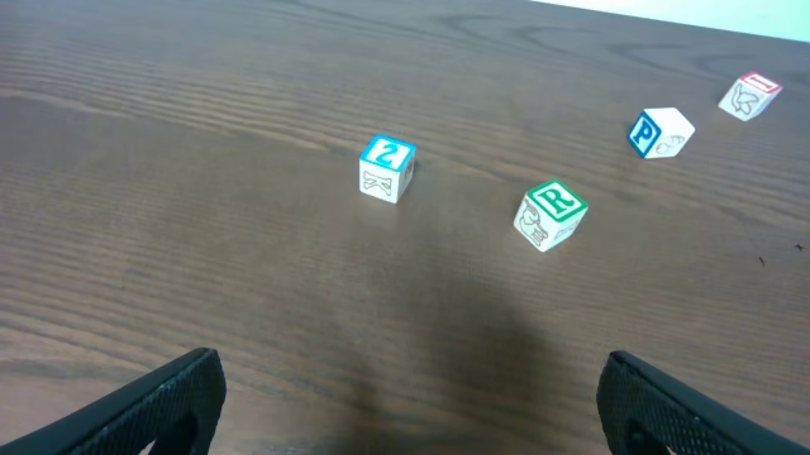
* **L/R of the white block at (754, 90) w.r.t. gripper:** Right
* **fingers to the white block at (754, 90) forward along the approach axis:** 31.8 cm
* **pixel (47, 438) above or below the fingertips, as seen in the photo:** Below
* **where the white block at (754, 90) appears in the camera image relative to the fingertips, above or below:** Above
